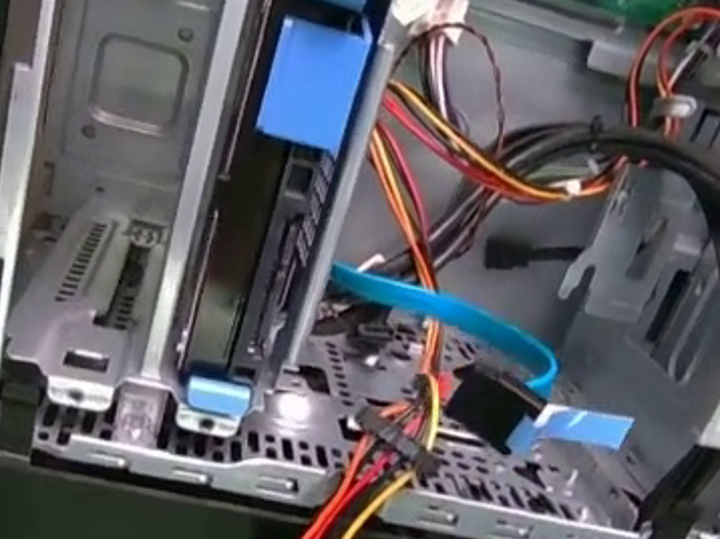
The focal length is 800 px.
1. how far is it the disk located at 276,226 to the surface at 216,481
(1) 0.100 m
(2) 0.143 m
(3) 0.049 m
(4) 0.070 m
(4) 0.070 m
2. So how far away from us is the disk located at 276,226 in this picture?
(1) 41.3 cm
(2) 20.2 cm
(2) 20.2 cm
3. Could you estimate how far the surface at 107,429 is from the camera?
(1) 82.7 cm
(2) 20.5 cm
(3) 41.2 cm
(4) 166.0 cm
(2) 20.5 cm
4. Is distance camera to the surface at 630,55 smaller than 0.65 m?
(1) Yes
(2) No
(1) Yes
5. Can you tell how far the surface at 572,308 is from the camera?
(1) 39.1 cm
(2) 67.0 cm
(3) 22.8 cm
(1) 39.1 cm
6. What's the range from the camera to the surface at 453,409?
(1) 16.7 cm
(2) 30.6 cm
(1) 16.7 cm
